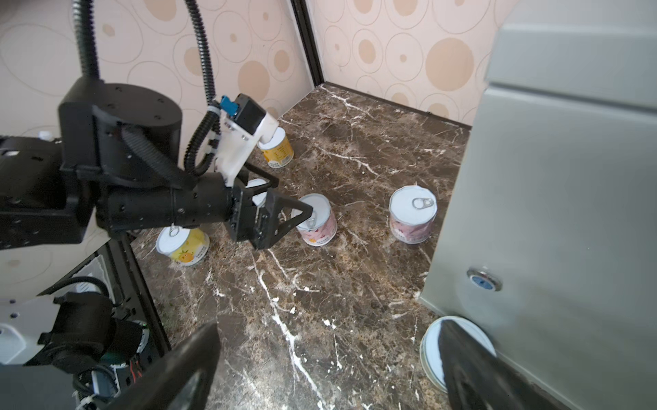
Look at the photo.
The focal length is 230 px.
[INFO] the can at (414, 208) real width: 6.9 cm
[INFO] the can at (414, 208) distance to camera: 37.4 cm
